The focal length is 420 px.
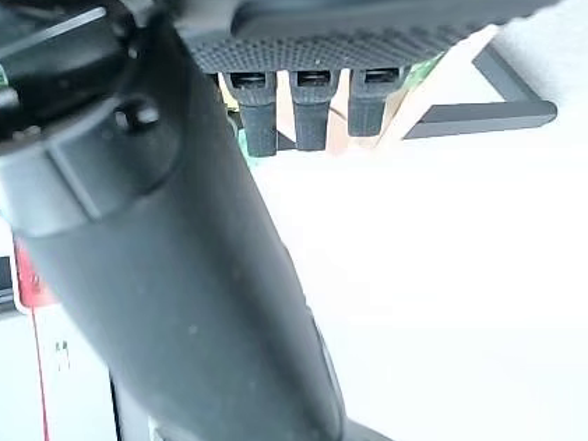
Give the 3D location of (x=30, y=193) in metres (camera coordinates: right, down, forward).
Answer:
(-0.034, -0.003, 0.051)

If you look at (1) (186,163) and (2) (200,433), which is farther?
(2) (200,433)

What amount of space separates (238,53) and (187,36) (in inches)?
0.46

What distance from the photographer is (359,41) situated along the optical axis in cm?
6.9

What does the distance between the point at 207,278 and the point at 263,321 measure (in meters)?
0.02

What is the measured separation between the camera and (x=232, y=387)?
78 mm

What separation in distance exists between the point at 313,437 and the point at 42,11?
3.66 inches

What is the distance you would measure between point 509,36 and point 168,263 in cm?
71.2

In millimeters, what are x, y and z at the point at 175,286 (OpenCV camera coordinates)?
(-18, 10, 64)

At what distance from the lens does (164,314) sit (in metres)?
0.07

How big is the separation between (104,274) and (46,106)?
0.080ft

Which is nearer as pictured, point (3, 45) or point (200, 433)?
point (3, 45)

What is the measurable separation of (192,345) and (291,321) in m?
0.02

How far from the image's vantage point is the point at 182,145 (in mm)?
57

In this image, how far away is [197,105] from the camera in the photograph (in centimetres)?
5.9

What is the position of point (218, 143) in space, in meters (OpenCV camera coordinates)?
(-0.012, -0.012, 0.064)

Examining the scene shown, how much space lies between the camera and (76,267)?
5.9 centimetres

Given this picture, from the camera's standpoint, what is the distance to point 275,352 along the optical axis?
0.265 ft

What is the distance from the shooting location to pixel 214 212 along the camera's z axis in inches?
2.52

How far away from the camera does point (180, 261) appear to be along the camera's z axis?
0.06 metres

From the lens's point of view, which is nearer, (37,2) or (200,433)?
(37,2)
